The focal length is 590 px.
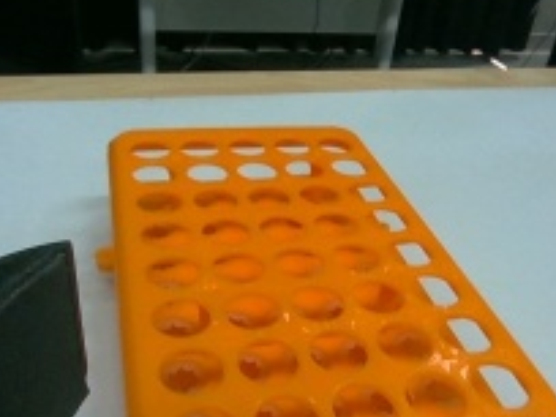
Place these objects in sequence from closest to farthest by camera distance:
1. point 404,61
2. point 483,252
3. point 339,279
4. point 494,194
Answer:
point 339,279 < point 483,252 < point 494,194 < point 404,61

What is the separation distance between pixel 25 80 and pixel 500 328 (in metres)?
0.433

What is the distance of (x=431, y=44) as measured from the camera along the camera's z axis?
2.521 m

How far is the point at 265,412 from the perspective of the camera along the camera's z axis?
162 mm

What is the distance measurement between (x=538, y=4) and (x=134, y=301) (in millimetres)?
2845

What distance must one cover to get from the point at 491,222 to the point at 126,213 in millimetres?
215

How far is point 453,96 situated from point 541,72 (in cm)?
21.3

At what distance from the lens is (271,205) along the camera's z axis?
0.255m

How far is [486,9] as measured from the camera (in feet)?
8.264

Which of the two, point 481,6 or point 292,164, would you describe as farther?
point 481,6

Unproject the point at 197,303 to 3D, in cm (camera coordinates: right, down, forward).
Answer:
(-2.6, 3.1, 19.4)

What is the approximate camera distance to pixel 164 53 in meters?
2.207

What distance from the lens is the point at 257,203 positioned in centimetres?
25.6

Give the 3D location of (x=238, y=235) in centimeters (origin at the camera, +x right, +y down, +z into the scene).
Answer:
(-1.5, 1.1, 23.1)

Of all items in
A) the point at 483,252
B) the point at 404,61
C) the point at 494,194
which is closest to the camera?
the point at 483,252

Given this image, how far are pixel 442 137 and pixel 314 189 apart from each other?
0.206m

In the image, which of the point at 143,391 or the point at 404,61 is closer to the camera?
the point at 143,391

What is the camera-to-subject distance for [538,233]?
13.31 inches

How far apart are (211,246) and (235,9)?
1661mm

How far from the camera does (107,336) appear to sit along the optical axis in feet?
0.797

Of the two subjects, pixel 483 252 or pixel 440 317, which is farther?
pixel 483 252

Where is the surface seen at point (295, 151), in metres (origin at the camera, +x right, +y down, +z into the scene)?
(0.010, -0.029, 0.306)

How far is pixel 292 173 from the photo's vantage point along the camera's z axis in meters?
0.280
